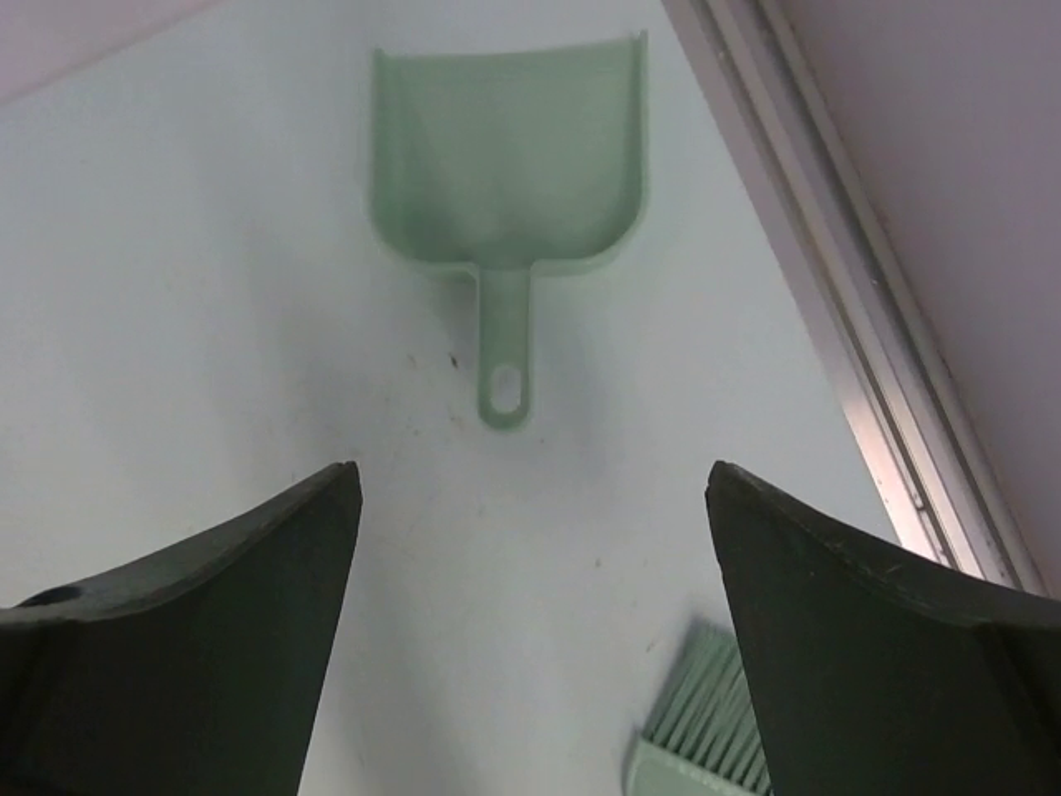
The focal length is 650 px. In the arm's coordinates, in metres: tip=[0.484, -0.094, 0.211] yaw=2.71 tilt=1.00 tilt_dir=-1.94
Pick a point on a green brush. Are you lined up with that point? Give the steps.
Green brush: at (698, 747)
Going straight down, the gripper lands at: (575, 475)
Gap right in the picture ≈ 0.059 m
Gap up in the picture ≈ -0.133 m
Picture right, in the arm's axes = (cos(yaw), sin(yaw)) = (cos(2.71), sin(2.71)) = (-0.908, 0.418)
Picture up, in the arm's axes = (-sin(yaw), cos(yaw)) = (-0.418, -0.908)
Move = gap right × picture right + gap up × picture up = 0.059 × (-0.908, 0.418) + (-0.133) × (-0.418, -0.908) = (0.002, 0.145) m
Goal = tip + move = (0.484, -0.094) + (0.002, 0.145) = (0.486, 0.051) m
Distance to move = √(0.002² + 0.145²) = 0.145 m
Lined up (within 0.02 m)? 0.145 ≥ 0.02, so no
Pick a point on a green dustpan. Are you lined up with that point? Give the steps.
Green dustpan: at (509, 165)
Going straight down, the gripper lands at: (575, 475)
Gap right in the picture ≈ -0.031 m
Gap up in the picture ≈ 0.164 m
Picture right, in the arm's axes = (cos(yaw), sin(yaw)) = (cos(2.71), sin(2.71)) = (-0.908, 0.418)
Picture up, in the arm's axes = (-sin(yaw), cos(yaw)) = (-0.418, -0.908)
Move = gap right × picture right + gap up × picture up = -0.031 × (-0.908, 0.418) + 0.164 × (-0.418, -0.908) = (-0.040, -0.162) m
Goal = tip + move = (0.484, -0.094) + (-0.040, -0.162) = (0.444, -0.256) m
Distance to move = √((-0.040)² + (-0.162)²) = 0.167 m
Lined up (within 0.02 m)? 0.167 ≥ 0.02, so no
